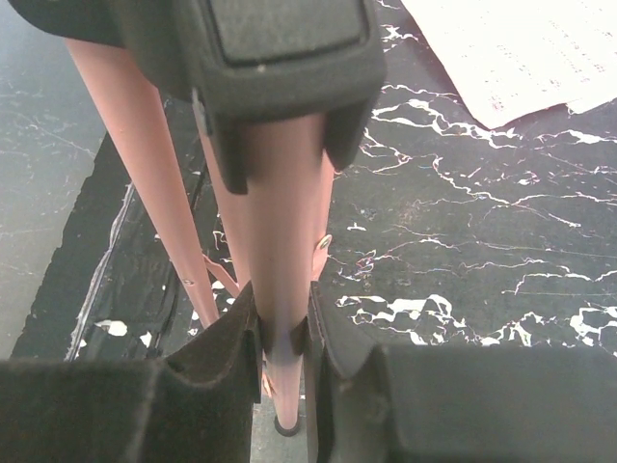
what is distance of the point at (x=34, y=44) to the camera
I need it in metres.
Approx. 0.519 m
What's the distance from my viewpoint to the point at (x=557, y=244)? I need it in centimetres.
Approx. 36.9 cm
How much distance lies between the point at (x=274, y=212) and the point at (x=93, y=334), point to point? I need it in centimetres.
Approx. 34.3 cm
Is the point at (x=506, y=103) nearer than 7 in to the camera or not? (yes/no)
No
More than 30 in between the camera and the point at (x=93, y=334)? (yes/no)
No
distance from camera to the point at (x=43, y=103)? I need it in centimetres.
Approx. 47.2 cm
